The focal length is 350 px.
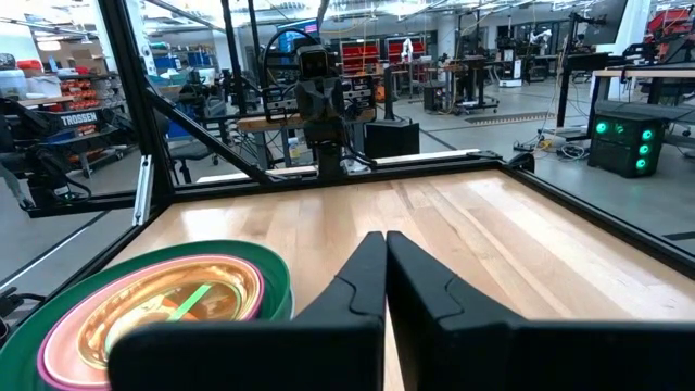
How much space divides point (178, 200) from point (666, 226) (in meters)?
2.536

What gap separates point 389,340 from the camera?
1.077 ft

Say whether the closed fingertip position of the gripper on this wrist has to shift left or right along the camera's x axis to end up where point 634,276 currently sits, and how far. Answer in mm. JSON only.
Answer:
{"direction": "right", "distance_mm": 307}

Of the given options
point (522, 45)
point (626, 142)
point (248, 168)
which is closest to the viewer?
point (248, 168)

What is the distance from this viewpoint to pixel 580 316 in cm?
33.6

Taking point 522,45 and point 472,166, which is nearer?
point 472,166

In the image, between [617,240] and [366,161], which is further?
[366,161]

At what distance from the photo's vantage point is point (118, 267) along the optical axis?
0.412 m

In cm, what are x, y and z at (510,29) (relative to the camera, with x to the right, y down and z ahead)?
(227.1, -224.6, 484.8)

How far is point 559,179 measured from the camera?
9.309 ft

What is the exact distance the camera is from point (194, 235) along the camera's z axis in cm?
58.2

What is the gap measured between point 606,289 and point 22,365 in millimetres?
547

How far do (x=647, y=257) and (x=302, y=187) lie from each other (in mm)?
566

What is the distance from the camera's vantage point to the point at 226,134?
197.2cm

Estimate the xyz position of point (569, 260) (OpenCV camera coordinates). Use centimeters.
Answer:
(27.2, 8.2, 42.8)

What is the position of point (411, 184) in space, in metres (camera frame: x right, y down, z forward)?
(0.132, -0.018, 0.725)

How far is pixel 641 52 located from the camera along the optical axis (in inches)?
117.69

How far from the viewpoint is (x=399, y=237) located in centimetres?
10.1

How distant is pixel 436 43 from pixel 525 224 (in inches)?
203.43

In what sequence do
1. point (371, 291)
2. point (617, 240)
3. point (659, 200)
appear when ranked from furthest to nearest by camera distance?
point (659, 200) > point (617, 240) > point (371, 291)

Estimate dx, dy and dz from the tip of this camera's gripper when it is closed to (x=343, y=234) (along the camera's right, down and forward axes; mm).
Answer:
(-15, 45, 432)

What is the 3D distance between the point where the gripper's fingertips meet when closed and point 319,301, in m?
0.046

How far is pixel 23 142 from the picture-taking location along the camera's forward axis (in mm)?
698

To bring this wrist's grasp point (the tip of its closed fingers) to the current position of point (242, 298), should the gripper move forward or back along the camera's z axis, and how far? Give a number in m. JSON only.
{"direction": "forward", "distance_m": 0.247}

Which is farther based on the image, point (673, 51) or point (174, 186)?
point (673, 51)

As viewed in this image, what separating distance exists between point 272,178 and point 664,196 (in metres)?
2.849

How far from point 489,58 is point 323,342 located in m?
5.566
